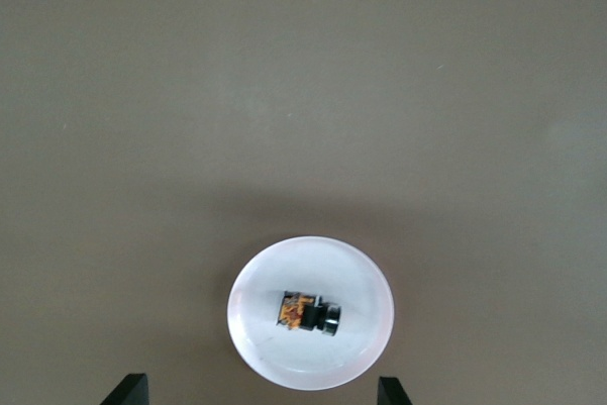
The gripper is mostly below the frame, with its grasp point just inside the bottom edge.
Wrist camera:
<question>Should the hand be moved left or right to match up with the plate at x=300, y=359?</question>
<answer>right</answer>
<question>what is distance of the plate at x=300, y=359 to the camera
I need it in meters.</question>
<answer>0.467</answer>
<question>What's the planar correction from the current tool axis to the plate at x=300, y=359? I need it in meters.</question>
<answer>right: 0.023, then down: 0.112</answer>
